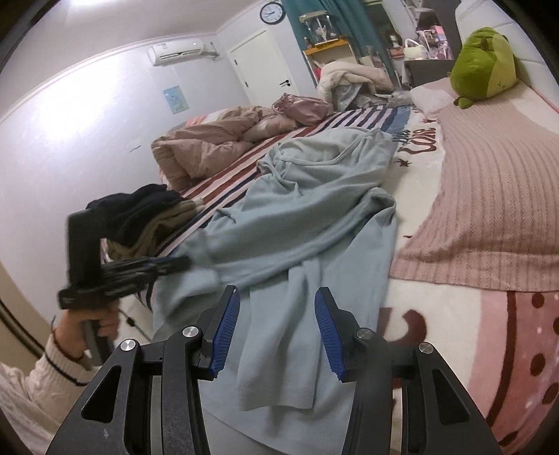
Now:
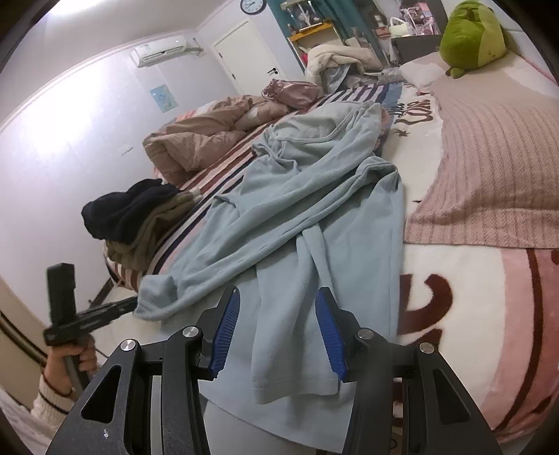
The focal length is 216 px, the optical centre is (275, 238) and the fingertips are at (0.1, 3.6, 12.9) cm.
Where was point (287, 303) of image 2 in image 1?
[275, 323]
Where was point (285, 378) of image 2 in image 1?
[267, 389]
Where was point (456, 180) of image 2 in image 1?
[447, 220]
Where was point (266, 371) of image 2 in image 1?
[250, 382]
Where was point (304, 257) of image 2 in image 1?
[294, 283]
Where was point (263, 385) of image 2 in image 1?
[247, 394]
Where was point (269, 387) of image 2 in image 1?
[252, 396]
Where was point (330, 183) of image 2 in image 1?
[329, 211]
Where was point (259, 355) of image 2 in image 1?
[245, 367]
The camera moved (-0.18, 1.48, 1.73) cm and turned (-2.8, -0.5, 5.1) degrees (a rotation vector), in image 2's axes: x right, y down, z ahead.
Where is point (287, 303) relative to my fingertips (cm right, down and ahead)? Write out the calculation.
In image 1: (275, 323)
Lens distortion: small
Without the rotation = (275, 323) rotated by (2.8, 0.5, -5.1) degrees = (284, 311)
Parallax in y = 311 - 303 = 8 px, too small to triangulate
Depth ~ 17.0 cm
Right of the camera ~ 1.0 cm
Down from the camera ~ 5.3 cm
Offset = (right, down, depth) - fingertips = (1.0, 5.3, 17.0) - (0.1, 3.6, 12.9) = (0.9, 1.7, 4.1) cm
Between the fingers? no
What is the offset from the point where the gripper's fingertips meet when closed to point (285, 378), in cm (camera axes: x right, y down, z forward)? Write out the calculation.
In image 1: (267, 389)
Lens distortion: too large to triangulate
Depth ~ 13.4 cm
Right of the camera ~ 0.7 cm
Down from the camera ~ 10.2 cm
Offset = (right, down, depth) - fingertips = (0.7, 10.2, 13.4) - (0.1, 3.6, 12.9) = (0.6, 6.6, 0.5) cm
Between the fingers? no
